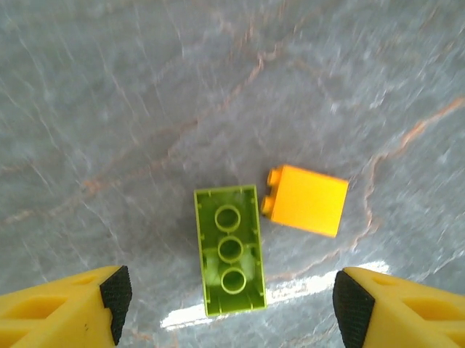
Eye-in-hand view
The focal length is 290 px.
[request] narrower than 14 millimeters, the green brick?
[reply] nope
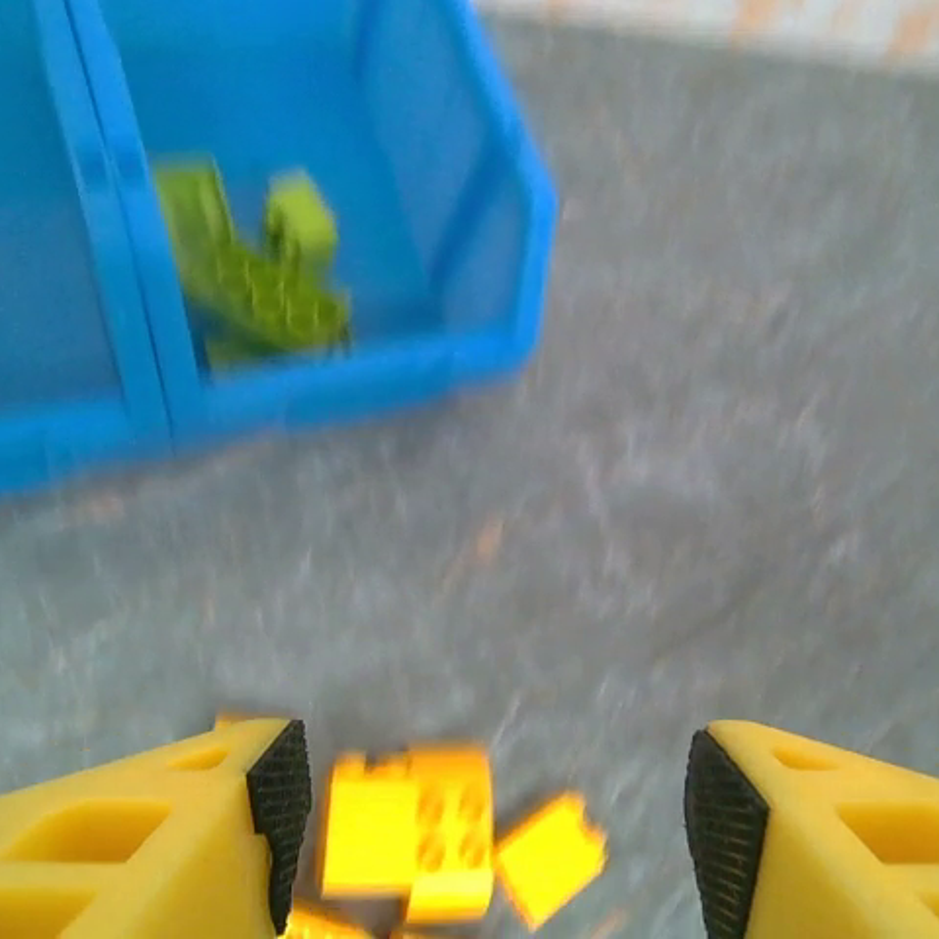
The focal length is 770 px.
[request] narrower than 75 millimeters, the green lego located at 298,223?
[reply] yep
